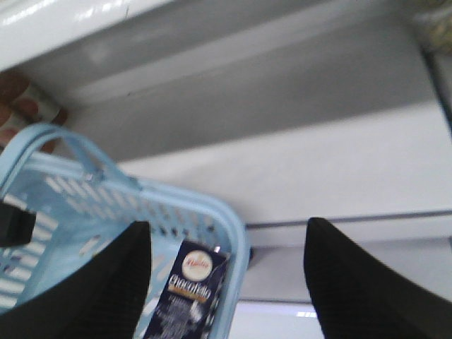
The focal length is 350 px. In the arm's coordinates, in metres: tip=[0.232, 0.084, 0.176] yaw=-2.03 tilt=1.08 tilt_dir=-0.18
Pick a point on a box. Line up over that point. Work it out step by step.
Box: pixel (192, 279)
Where the gripper would land: below the picture
Error right in the picture ≈ -0.095 m
Error up in the picture ≈ 0.040 m
Picture right, in the arm's axes = (cos(yaw), sin(yaw)) = (cos(-2.03), sin(-2.03)) = (-0.443, -0.896)
Picture up, in the arm's axes = (-sin(yaw), cos(yaw)) = (0.896, -0.443)
Move = error right × picture right + error up × picture up = -0.095 × (-0.443, -0.896) + 0.040 × (0.896, -0.443) = (0.078, 0.067) m
Target = tip + move = (0.232, 0.084) + (0.078, 0.067) = (0.310, 0.151) m
Distance to move = √(0.078² + 0.067²) = 0.103 m
Lined up already (within 0.02 m)? 0.103 ≥ 0.02, so no
